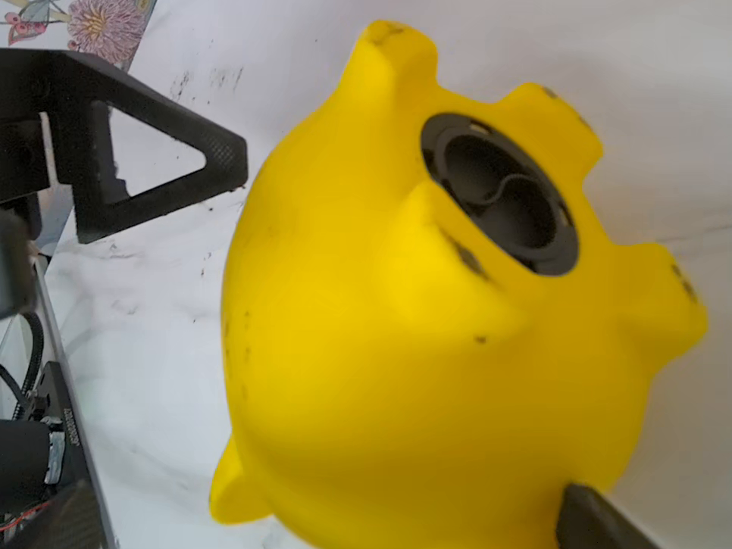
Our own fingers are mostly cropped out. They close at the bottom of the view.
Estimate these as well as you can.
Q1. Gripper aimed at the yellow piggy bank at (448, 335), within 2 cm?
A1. no

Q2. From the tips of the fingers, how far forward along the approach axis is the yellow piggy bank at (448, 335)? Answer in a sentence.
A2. Looking down the gripper's axis, the fingertips are behind the yellow piggy bank at (448, 335) by 0.6 cm.

